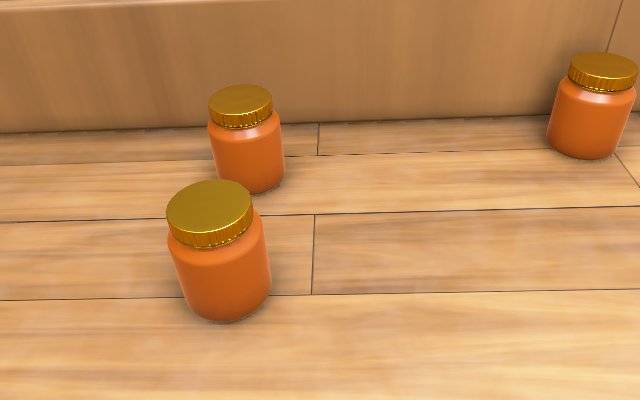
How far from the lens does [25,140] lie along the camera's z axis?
88.4 centimetres

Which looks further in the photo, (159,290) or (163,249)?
(163,249)

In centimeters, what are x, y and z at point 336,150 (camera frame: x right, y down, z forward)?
(2.6, -7.8, 81.1)

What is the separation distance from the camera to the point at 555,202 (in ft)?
2.26

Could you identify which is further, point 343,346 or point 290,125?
point 290,125

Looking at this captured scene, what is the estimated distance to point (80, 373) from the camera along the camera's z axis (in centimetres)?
52.2

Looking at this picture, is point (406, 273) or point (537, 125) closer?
point (406, 273)

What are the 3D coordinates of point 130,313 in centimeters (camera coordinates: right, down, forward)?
(-21.3, 12.8, 57.9)

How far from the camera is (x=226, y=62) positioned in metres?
0.80

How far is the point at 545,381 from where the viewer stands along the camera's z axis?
48.9 centimetres

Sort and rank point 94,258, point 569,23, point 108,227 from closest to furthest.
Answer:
1. point 94,258
2. point 108,227
3. point 569,23

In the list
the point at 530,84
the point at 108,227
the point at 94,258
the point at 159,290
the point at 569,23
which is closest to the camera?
the point at 159,290

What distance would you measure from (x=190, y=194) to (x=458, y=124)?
500 mm

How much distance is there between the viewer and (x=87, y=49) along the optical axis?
0.79 meters

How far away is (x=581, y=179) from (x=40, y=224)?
0.76 meters

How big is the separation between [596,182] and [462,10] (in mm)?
309

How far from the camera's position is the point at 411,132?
84.1cm

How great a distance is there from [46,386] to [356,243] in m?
0.37

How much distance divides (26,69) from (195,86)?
0.27m

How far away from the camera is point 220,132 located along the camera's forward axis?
678 millimetres

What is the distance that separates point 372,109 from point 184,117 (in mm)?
316

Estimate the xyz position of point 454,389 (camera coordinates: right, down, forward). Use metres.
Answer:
(0.128, 0.180, 0.487)

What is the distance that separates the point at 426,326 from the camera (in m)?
0.54
